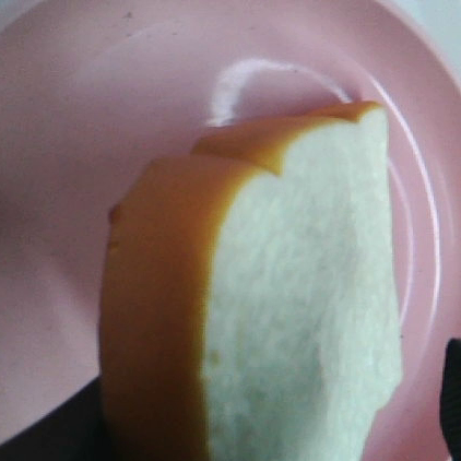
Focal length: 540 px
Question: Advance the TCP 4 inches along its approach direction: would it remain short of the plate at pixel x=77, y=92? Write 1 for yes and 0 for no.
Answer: 0

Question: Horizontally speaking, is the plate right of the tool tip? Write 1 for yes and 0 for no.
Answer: 0

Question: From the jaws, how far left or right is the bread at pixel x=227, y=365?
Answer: 0.5 inches to the left, more or less.

